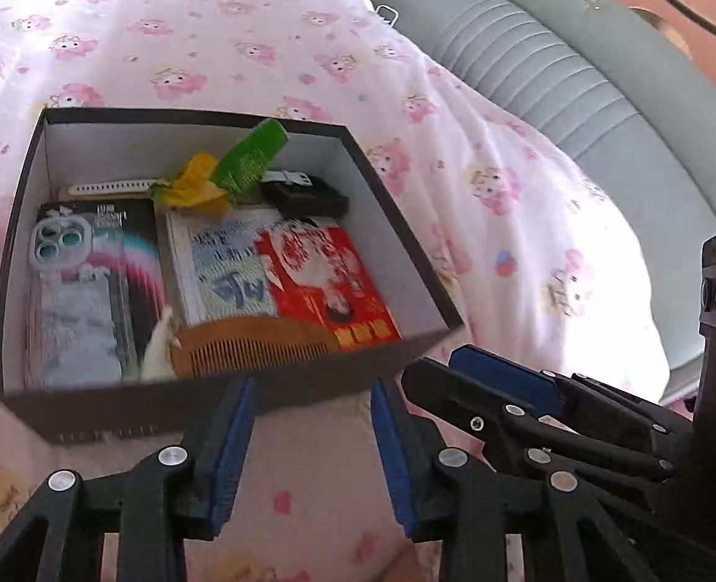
1. How far is the point at <130, 223> from the point at <538, 325>, in millimetres?
A straight line from the point at <130, 223> to the point at <538, 325> would be 427 mm long.
2. How far is the point at <295, 220> from the point at <485, 231>, in millimetres?
A straight line from the point at <295, 220> to the point at <485, 231> would be 246 mm long.
3. How far is the point at <343, 514> from the point at <564, 354>, in millimetres?
A straight line from the point at <343, 514> to the point at <564, 354> would be 299 mm long.
4. How far away does the point at <295, 220> sit from the point where this was shot, in millimetres?
The distance from the camera to the point at <295, 220> comes out to 345 mm.
5. What depth does the camera see the point at <456, 124> at, in millimetres?
The depth at the point at <456, 124> is 557 mm.
